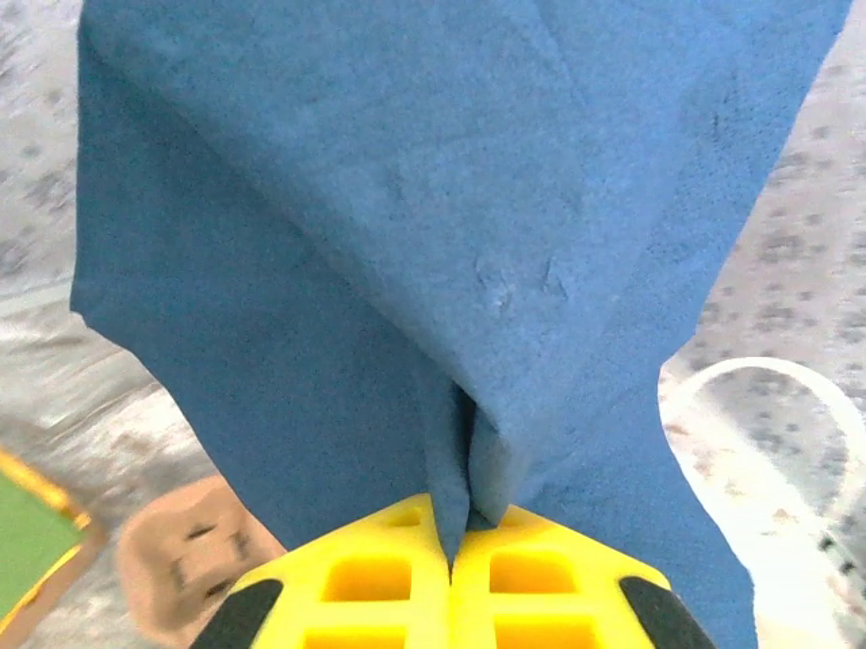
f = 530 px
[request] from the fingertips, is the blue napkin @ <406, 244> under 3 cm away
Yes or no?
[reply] No.
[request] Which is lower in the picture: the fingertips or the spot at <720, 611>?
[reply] The spot at <720, 611>.
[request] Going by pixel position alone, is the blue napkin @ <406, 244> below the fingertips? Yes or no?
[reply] No.
